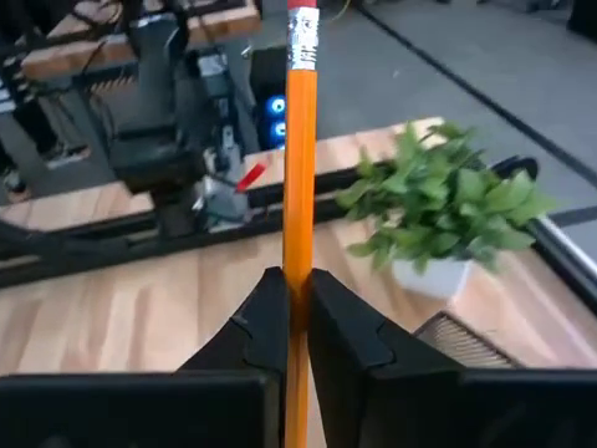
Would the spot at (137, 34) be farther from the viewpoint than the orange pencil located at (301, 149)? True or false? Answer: true
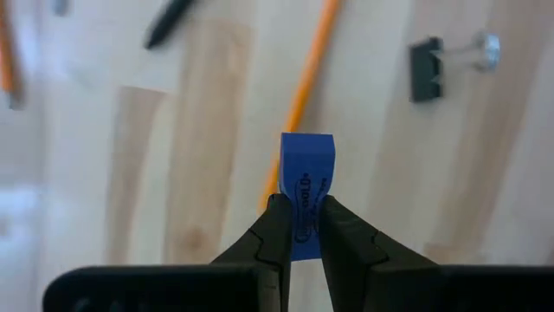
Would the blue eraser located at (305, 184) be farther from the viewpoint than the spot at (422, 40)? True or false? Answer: false
